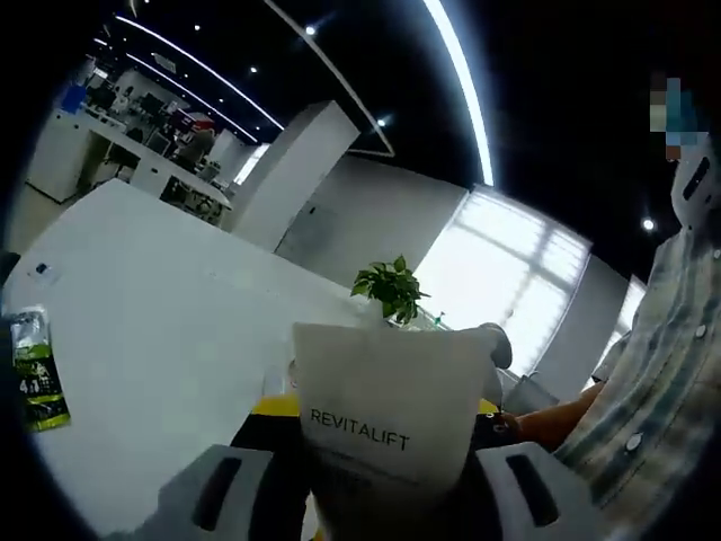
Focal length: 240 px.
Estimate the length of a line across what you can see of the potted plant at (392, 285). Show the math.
Physical span: about 31.0 cm
Edge pixels: (368, 269), (416, 302)
Span in pixels = sqrt((416 - 368)^2 + (302 - 269)^2) = 58 px
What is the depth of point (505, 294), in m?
2.299
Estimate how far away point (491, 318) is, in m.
2.296
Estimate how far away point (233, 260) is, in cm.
71.4
